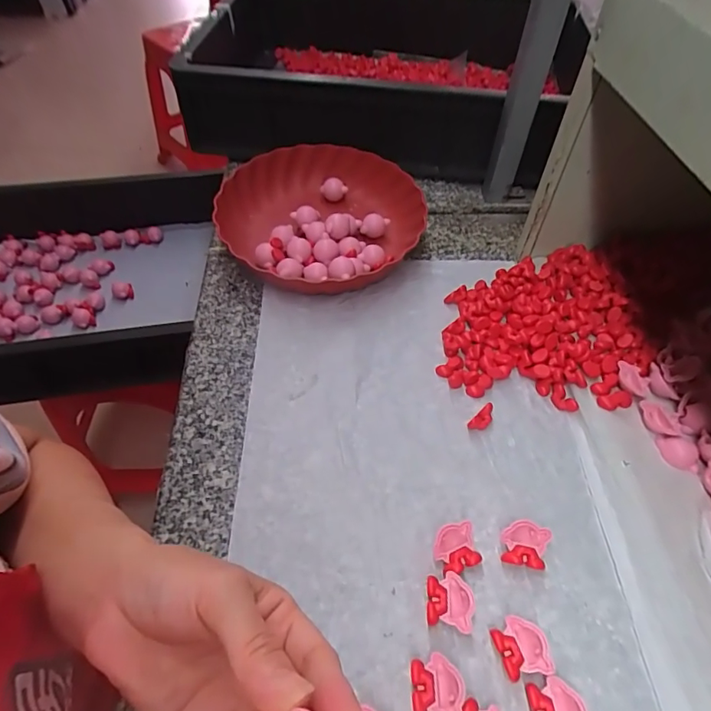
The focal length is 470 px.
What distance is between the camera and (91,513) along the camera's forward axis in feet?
0.891

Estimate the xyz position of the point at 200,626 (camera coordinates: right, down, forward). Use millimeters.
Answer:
(-63, 111, 193)

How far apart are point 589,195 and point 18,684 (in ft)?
1.916

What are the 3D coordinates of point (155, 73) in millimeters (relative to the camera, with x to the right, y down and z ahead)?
(-750, -1054, 1774)

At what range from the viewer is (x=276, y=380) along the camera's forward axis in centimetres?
46.5

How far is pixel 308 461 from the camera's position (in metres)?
0.410

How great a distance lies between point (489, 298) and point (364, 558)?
29.8cm

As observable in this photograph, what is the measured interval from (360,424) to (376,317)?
136 millimetres

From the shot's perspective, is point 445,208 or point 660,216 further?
point 445,208

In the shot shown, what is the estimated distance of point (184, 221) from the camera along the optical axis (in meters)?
0.977

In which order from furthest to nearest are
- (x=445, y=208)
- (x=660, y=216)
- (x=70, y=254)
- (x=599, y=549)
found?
(x=70, y=254)
(x=445, y=208)
(x=660, y=216)
(x=599, y=549)

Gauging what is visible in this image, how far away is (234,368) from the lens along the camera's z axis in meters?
0.473

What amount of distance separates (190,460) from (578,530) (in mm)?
329

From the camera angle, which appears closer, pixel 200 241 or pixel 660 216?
pixel 660 216

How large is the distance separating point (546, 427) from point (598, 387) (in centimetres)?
6.4

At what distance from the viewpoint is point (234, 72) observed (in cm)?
60.2

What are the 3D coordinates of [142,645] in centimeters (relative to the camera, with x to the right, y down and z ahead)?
(-9.2, 12.5, 20.5)

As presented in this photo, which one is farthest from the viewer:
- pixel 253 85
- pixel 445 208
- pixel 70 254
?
pixel 70 254

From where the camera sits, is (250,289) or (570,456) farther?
(250,289)

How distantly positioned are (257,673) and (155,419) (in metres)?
1.096

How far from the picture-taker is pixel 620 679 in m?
0.323

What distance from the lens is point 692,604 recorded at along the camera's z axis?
13.46 inches

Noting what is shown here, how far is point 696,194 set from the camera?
1.489ft
